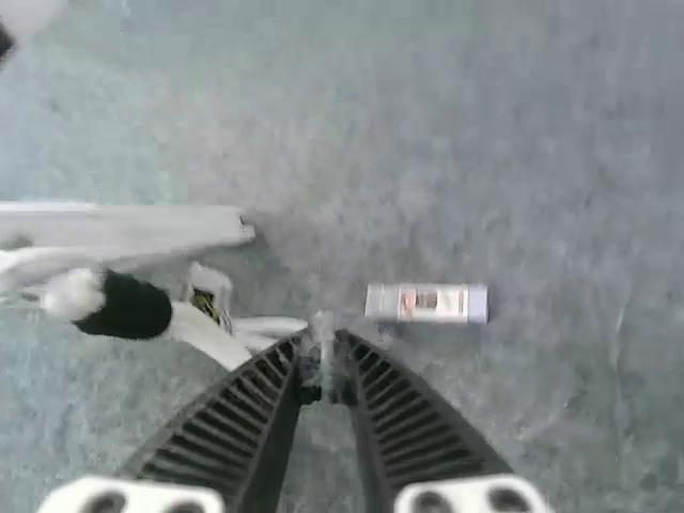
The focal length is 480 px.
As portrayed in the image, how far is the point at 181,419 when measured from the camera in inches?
3.66

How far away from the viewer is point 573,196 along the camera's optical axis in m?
0.27

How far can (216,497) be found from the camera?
0.08 m

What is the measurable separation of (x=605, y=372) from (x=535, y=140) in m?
0.14

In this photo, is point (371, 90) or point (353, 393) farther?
point (371, 90)

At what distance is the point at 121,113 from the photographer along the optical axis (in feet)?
1.30

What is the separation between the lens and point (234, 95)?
0.37m

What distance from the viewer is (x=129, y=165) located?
366 millimetres

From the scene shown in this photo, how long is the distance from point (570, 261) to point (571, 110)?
0.337ft

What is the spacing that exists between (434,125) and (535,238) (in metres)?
0.10

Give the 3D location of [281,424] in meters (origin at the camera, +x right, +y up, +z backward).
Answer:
(-0.015, -0.037, -0.106)

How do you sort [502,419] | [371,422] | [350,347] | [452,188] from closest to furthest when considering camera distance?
[371,422] < [350,347] < [502,419] < [452,188]

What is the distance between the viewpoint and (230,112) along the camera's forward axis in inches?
14.39

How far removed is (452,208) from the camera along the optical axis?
0.28m

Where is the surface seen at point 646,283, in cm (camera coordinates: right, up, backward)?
(14.5, -1.3, -23.8)

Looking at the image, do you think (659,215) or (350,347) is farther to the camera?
(659,215)

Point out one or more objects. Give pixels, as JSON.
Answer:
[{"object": "black bead", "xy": [135, 307]}]

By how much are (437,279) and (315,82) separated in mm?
184
